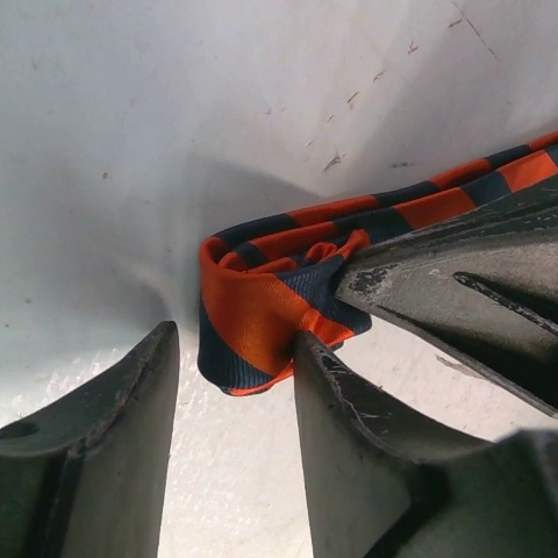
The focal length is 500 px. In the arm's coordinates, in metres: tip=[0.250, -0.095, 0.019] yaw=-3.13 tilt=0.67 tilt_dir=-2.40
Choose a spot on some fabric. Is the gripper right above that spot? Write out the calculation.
Fabric: pixel (272, 260)
Going straight down, the gripper lands at: (232, 339)
Offset right in the image ≈ 0.015 m
Offset up in the image ≈ 0.022 m
Image right, in the arm's axes = (cos(yaw), sin(yaw)) = (cos(-3.13), sin(-3.13)) = (-1.000, -0.012)
Image up, in the arm's axes = (-sin(yaw), cos(yaw)) = (0.012, -1.000)
Move = offset right × image right + offset up × image up = 0.015 × (-1.000, -0.012) + 0.022 × (0.012, -1.000) = (-0.015, -0.022) m
Target = tip + move = (0.250, -0.095) + (-0.015, -0.022) = (0.235, -0.117) m
Length of the move = √((-0.015)² + (-0.022)²) = 0.027 m
Lined up (within 0.02 m)? 0.027 ≥ 0.02, so no
